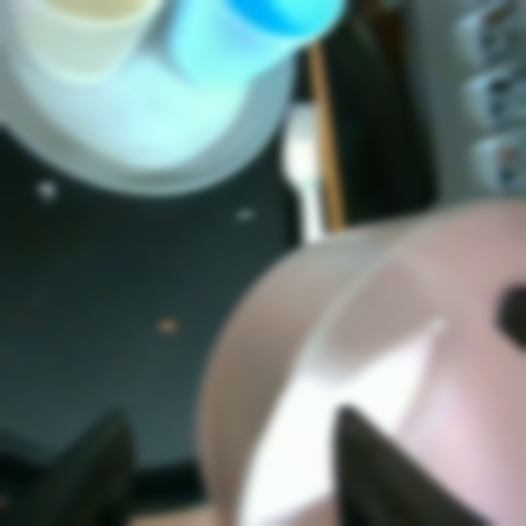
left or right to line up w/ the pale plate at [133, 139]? For the pale plate at [133, 139], it's left.
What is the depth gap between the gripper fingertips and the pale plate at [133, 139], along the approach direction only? Still 204mm.
